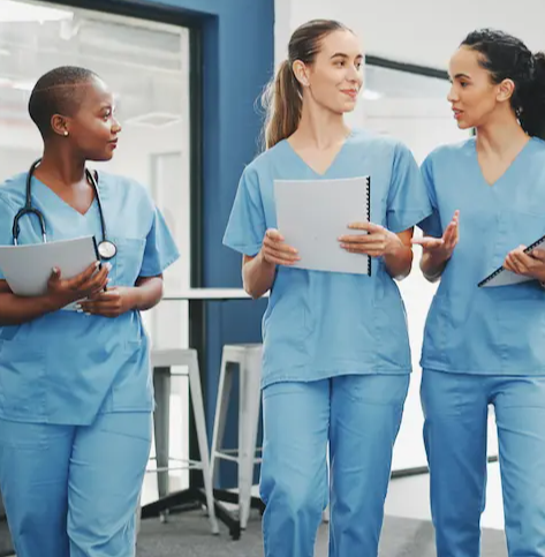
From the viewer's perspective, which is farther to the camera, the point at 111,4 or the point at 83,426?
the point at 111,4

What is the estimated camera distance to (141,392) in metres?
2.10

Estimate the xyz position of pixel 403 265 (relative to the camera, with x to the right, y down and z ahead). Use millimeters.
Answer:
(262, -25, 2220)

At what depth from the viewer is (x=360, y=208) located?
2.10m

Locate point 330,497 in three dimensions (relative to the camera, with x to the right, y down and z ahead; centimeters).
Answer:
(12, 44, 226)

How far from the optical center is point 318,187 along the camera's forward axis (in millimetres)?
2077

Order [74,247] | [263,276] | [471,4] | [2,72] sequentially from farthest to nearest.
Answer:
[471,4] → [2,72] → [263,276] → [74,247]

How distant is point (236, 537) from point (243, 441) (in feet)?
1.18

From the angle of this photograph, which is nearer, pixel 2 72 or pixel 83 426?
pixel 83 426

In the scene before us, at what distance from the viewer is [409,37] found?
203 inches

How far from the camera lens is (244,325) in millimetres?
4624

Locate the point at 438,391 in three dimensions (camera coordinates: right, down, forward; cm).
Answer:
(34, 23, 231)

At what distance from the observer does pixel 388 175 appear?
2.26 metres

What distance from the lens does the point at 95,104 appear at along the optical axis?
209cm

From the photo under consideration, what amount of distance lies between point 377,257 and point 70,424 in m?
0.68

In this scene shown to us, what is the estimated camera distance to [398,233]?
2.27 meters

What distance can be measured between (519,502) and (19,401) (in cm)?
98

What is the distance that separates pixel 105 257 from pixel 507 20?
4.08m

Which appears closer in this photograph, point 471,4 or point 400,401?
point 400,401

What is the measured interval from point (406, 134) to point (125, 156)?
1.57 meters

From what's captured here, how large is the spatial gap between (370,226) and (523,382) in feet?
1.54

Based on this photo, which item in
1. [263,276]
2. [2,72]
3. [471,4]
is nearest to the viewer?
[263,276]

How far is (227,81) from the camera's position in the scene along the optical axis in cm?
455
